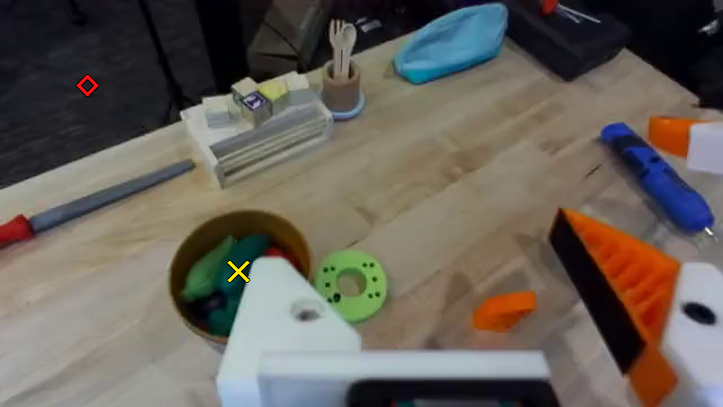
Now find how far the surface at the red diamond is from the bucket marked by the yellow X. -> 1917 mm
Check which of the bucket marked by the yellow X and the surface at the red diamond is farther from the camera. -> the surface at the red diamond
